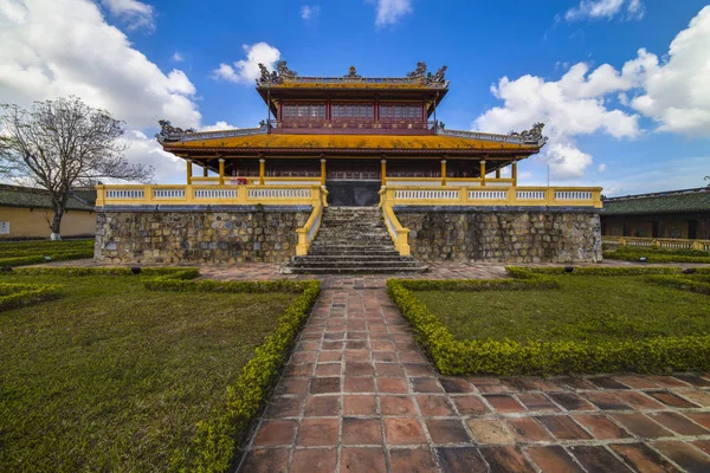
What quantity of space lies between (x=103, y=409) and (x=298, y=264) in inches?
280

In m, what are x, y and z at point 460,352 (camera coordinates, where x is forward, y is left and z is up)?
(3.40, -1.28, -1.41)

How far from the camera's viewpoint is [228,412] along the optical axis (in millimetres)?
2363

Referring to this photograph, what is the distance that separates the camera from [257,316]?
5.12 m

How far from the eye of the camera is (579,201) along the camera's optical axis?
12727 millimetres

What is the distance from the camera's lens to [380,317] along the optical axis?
531cm

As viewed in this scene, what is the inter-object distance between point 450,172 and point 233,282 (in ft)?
58.6

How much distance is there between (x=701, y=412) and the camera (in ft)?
9.07

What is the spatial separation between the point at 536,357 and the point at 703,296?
688cm

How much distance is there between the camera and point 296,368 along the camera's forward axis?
11.5 ft

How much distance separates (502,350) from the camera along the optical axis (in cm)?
340

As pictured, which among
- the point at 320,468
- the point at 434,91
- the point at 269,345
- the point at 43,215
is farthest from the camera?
the point at 43,215

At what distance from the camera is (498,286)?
7207mm

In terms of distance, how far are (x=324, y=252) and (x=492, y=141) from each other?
1589 centimetres

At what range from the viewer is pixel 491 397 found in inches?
117

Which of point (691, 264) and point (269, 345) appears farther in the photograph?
point (691, 264)

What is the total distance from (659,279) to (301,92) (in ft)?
72.0

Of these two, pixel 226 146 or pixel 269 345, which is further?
pixel 226 146

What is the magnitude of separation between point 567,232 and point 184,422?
1522cm

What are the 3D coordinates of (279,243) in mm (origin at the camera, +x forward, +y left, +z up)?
(12258, 3283, -284)

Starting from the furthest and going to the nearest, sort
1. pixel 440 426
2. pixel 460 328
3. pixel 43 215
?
pixel 43 215 → pixel 460 328 → pixel 440 426

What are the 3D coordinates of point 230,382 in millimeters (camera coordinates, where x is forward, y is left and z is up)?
(2971, 1322, -1547)
